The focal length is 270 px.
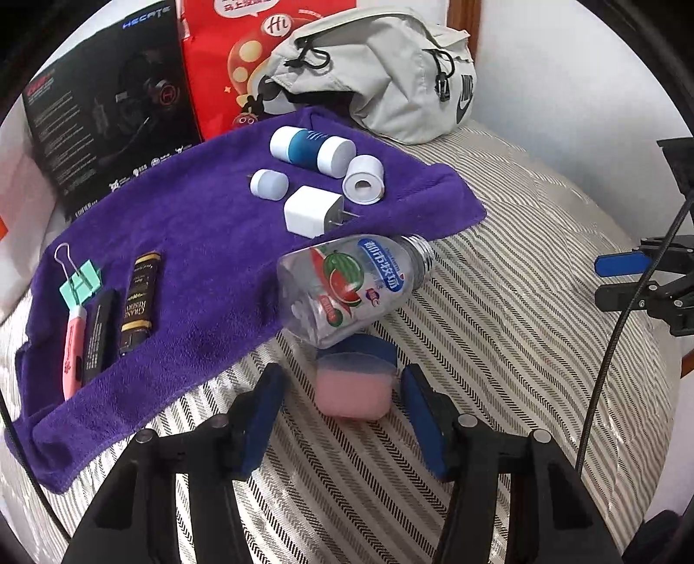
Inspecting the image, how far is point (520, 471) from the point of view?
0.183 feet

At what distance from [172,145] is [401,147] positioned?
282mm

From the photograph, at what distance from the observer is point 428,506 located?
0.088 metres

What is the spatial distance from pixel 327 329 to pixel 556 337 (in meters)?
0.151

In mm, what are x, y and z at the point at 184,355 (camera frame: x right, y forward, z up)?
(-70, 102, -24)

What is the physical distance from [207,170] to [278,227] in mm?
128

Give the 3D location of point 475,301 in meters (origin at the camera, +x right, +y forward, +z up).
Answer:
(0.082, 0.149, 0.000)

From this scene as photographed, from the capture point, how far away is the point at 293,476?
9.8 cm

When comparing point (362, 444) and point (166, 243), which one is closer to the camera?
point (362, 444)

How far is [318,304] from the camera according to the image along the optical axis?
0.320ft

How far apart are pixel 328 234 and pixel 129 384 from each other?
12.0cm

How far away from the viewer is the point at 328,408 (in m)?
0.106

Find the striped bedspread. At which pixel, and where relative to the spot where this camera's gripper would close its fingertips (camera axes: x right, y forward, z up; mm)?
(499, 347), offset (89, 1, 8)

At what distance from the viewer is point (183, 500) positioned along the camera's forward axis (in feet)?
0.278

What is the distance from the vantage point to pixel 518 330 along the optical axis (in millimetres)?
137

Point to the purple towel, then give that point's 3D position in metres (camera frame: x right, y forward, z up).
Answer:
[208,243], at (-0.096, 0.170, 0.041)

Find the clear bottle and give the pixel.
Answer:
(347,291)

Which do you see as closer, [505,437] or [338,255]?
[505,437]

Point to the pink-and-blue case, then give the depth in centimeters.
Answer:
[353,382], 10.7 centimeters

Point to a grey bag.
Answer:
(381, 65)

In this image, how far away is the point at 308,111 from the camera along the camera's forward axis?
0.233m

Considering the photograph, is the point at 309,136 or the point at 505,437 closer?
the point at 505,437
